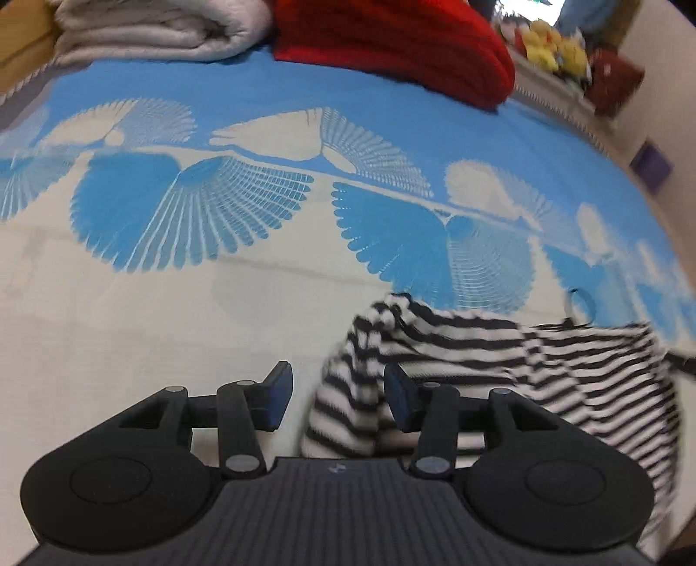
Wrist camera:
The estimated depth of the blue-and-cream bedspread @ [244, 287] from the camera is 252 mm.
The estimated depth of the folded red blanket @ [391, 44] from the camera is 539 mm.
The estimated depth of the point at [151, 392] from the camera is 190 mm.
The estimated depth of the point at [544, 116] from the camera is 866 mm.
